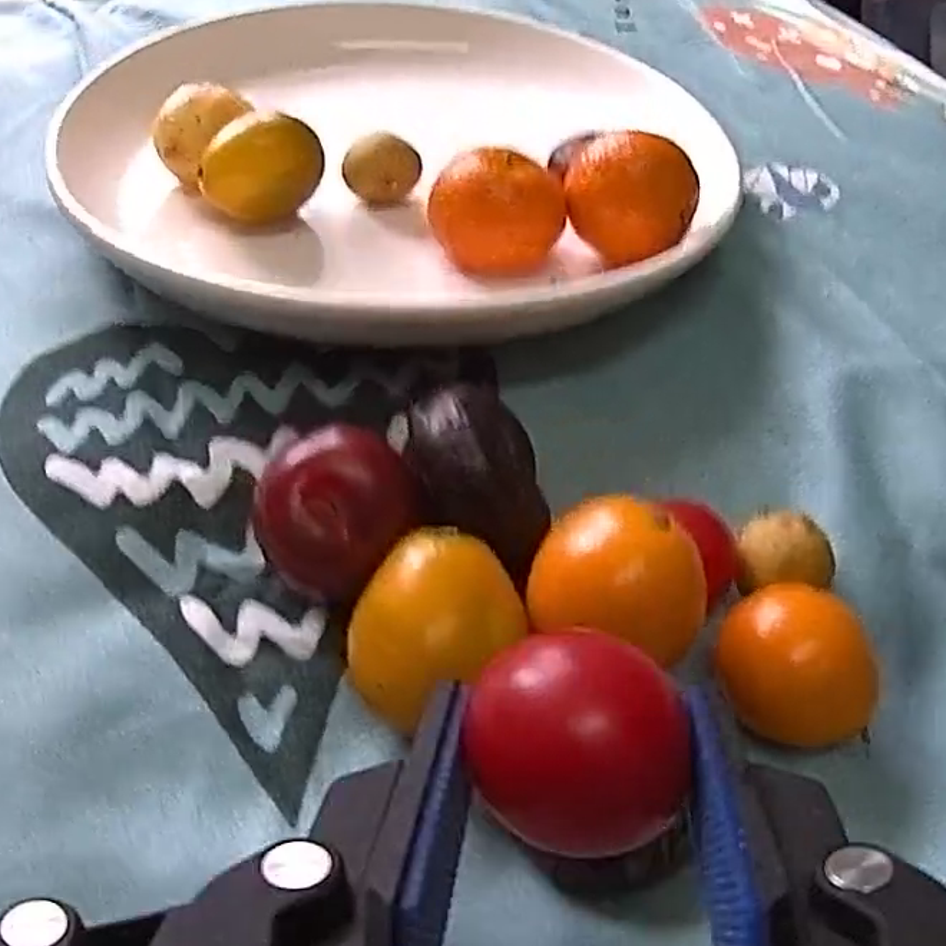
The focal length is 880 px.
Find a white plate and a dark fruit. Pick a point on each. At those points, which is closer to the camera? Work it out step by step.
White plate: at (457, 80), depth ≈ 36.8 cm
Dark fruit: at (338, 495), depth ≈ 18.0 cm
Depths: 18.0 < 36.8
Closer to the camera: dark fruit
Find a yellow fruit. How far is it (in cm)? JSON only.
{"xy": [267, 159], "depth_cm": 25.4}
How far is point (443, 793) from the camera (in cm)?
9.6
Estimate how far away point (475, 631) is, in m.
0.17
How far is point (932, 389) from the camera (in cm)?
27.1
